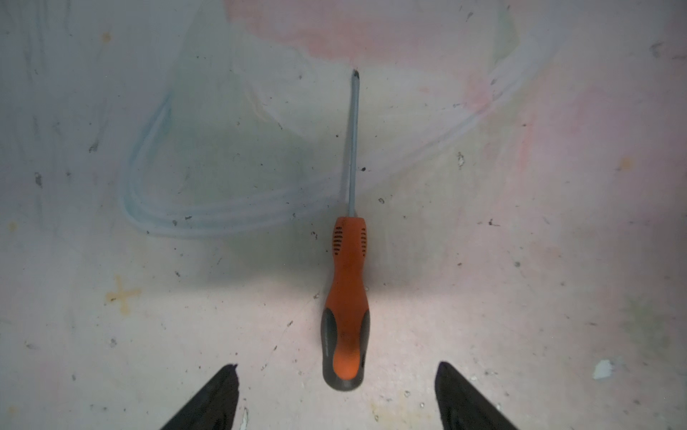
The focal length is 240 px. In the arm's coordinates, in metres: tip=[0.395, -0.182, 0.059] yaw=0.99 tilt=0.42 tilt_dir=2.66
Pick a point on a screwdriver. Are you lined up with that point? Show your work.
Screwdriver: at (344, 329)
Where the gripper would land: (336, 337)
Gap right in the image ~ 0.004 m
Gap up in the image ~ 0.004 m
Image right, in the arm's axes = (cos(yaw), sin(yaw)) = (cos(0.99), sin(0.99)) = (0.549, 0.836)
Image up, in the arm's axes = (-sin(yaw), cos(yaw)) = (-0.836, 0.549)
Move = gap right * image right + gap up * image up = 0.004 * (0.549, 0.836) + 0.004 * (-0.836, 0.549) = (-0.001, 0.006) m
Target = tip + move = (0.395, -0.182) + (-0.001, 0.006) = (0.394, -0.176) m
Distance to move = sqrt((-0.001)**2 + 0.006**2) = 0.006 m
Lined up (within 0.02 m)? 0.006 < 0.02, so yes
